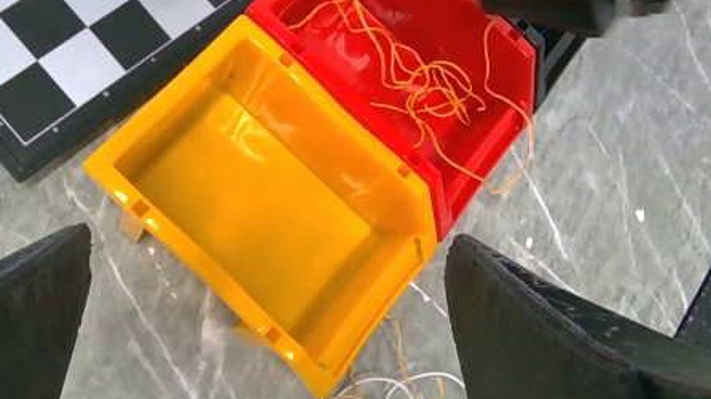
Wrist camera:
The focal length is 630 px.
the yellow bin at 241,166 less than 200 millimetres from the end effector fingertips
No
